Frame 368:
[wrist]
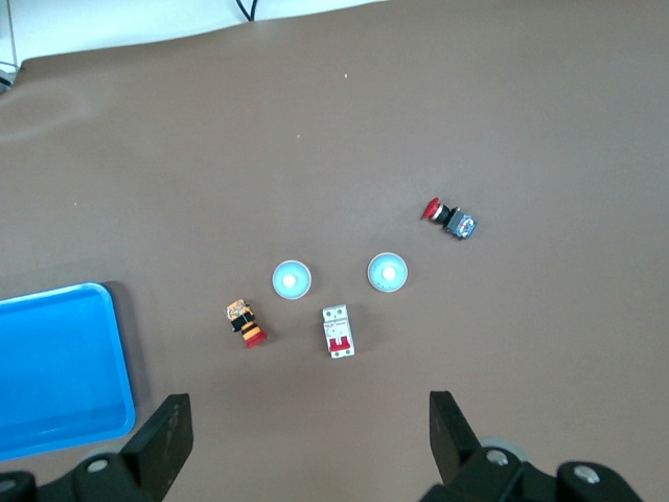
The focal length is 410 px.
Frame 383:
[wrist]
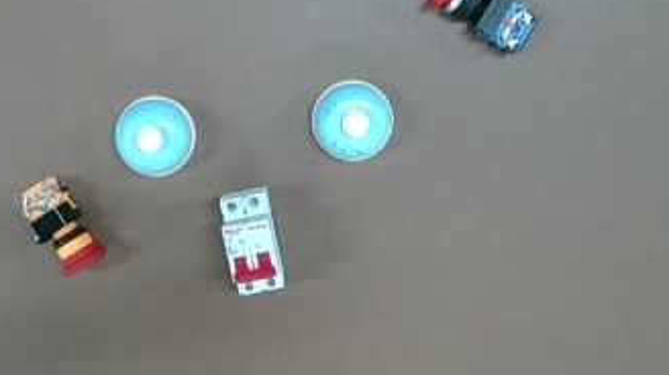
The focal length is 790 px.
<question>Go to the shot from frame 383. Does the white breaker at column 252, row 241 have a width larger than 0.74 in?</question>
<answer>Yes</answer>
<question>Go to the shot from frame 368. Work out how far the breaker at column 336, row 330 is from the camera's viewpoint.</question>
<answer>Looks like 24.1 in.</answer>
